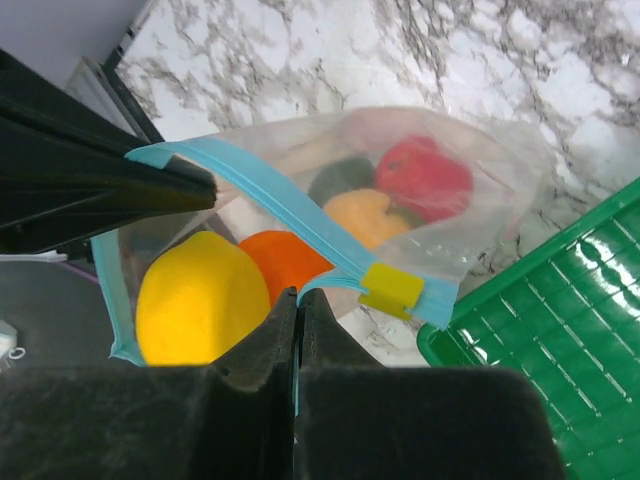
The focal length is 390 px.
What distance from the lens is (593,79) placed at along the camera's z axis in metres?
0.328

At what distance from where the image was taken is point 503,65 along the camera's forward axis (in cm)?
35.5

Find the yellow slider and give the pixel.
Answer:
(392,289)

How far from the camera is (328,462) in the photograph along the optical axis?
0.028 meters

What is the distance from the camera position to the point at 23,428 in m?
0.030

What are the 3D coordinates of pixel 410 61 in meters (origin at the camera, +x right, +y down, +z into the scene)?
(0.087, -0.181, 0.390)

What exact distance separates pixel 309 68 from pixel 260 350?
41.4 cm

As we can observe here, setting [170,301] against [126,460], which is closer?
[126,460]

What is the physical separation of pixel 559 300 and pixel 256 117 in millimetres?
375

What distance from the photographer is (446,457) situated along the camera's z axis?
0.028 metres

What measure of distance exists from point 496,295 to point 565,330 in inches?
2.52

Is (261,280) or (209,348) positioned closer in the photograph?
(209,348)

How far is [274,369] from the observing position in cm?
7.2

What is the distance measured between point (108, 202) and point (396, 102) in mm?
321

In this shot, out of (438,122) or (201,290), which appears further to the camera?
(438,122)

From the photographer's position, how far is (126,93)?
0.558 meters

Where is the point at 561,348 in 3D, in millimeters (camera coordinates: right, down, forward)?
(214, 95, 348)

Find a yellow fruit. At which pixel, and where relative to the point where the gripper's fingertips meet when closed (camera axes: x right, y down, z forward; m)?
(194, 300), offset (-0.052, 0.006, 0.027)

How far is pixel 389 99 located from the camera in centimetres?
40.1
